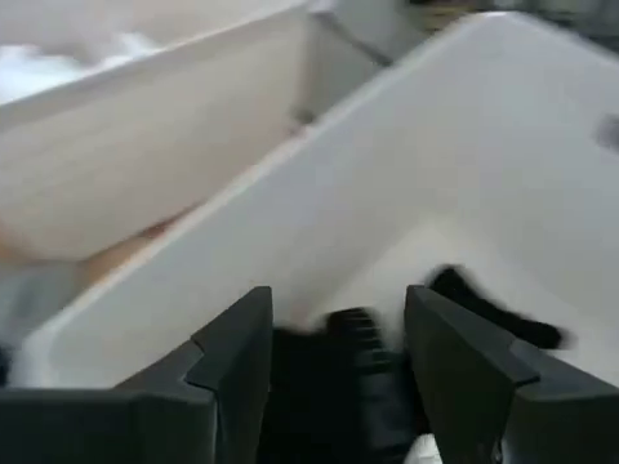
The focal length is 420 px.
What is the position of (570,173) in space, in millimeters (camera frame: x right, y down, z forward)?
(198, -45, 321)

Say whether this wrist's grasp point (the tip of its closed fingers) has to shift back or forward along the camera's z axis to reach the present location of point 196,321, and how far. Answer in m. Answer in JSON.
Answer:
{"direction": "forward", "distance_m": 0.165}

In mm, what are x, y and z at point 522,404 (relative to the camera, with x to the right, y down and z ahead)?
(29, 24, 58)

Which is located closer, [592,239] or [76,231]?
[592,239]

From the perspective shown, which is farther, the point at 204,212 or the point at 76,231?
the point at 76,231

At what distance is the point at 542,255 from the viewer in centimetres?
39.4

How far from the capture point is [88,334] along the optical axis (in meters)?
0.210

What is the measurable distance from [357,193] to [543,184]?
0.157 m

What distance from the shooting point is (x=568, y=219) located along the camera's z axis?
34.8cm

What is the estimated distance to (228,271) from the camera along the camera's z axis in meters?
0.267

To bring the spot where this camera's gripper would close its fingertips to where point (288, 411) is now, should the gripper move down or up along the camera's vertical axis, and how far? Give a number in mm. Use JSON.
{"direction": "down", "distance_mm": 106}

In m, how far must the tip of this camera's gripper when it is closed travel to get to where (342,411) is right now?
0.199

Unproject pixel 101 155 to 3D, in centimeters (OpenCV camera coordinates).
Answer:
(-18.9, -6.9, 37.1)

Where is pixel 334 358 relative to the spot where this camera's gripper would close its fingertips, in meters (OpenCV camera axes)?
(0.011, 0.073, 0.194)

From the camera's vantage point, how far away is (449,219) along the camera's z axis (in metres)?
0.457

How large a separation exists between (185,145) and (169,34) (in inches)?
11.39

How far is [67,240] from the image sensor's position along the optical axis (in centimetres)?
42.0

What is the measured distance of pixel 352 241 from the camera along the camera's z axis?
0.373 m

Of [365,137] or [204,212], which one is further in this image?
[365,137]

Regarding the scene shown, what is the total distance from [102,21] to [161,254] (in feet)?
1.597

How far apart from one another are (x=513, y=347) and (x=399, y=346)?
33.0 cm

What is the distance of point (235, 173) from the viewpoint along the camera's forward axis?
20.47 inches

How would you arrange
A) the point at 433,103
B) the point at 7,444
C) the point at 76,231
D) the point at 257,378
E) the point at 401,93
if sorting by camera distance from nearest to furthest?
the point at 7,444 < the point at 257,378 < the point at 401,93 < the point at 433,103 < the point at 76,231

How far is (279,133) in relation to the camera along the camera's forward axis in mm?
518

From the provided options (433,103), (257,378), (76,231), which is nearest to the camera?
(257,378)

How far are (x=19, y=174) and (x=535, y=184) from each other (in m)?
0.426

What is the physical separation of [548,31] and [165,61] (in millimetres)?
282
